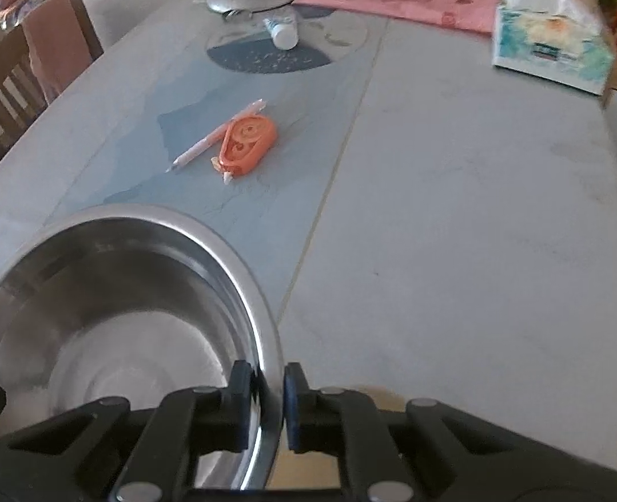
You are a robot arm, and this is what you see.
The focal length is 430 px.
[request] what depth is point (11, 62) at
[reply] approximately 30.5 inches
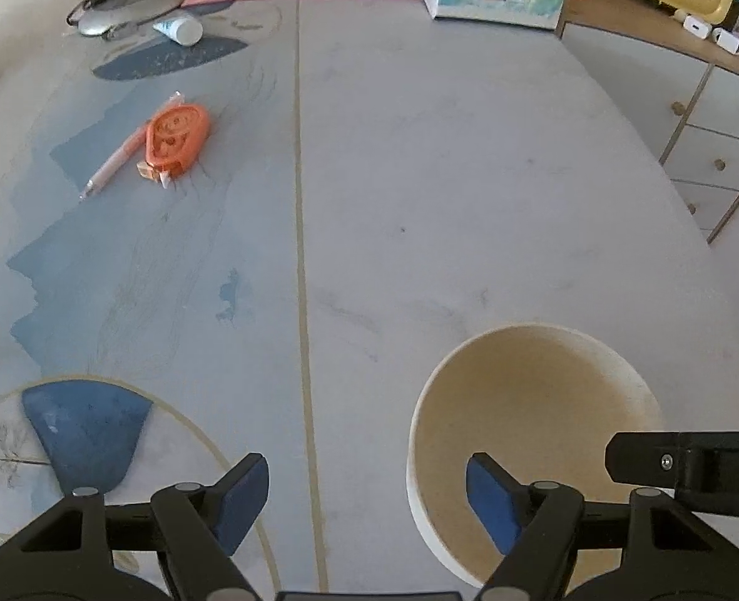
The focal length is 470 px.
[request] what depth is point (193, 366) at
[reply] approximately 9.2 inches
